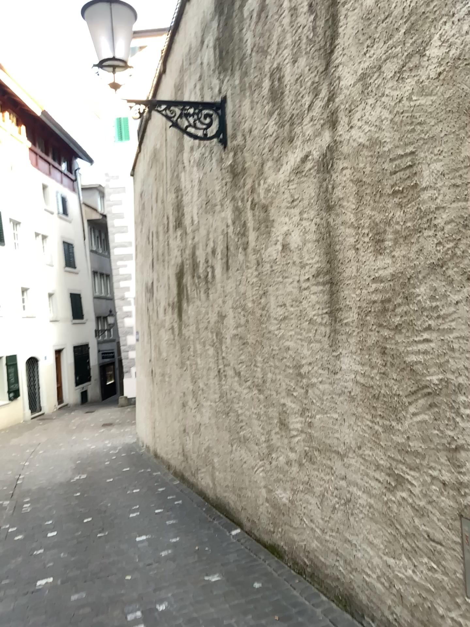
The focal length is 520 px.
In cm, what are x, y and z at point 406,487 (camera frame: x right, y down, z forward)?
(72, 75, 217)

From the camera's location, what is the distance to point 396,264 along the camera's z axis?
2.17 metres

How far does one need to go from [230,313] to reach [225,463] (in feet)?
4.80

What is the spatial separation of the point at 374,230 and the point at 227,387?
2.82m

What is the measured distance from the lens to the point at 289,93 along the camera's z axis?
127 inches

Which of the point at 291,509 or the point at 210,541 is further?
the point at 210,541

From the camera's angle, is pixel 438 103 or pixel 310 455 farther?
pixel 310 455

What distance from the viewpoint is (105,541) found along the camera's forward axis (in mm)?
4688

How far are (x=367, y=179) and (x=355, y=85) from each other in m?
0.48

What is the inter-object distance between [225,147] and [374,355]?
9.59ft

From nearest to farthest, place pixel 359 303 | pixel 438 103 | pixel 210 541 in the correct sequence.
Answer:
pixel 438 103 < pixel 359 303 < pixel 210 541

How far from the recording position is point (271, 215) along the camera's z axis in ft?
11.6

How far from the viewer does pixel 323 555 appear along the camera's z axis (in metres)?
3.01

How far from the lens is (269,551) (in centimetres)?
399

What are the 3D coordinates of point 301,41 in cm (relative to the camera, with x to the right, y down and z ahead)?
(40, -156, 307)

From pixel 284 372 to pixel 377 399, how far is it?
3.71 ft

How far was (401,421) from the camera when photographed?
2184 millimetres

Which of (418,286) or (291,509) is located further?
(291,509)

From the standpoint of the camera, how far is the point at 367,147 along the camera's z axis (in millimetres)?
2375

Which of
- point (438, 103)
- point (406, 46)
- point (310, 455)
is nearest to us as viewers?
point (438, 103)

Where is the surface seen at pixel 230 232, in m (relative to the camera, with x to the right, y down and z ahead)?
(-0.03, -0.65, 4.56)

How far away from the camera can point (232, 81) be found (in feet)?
14.6

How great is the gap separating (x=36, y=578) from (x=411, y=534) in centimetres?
315
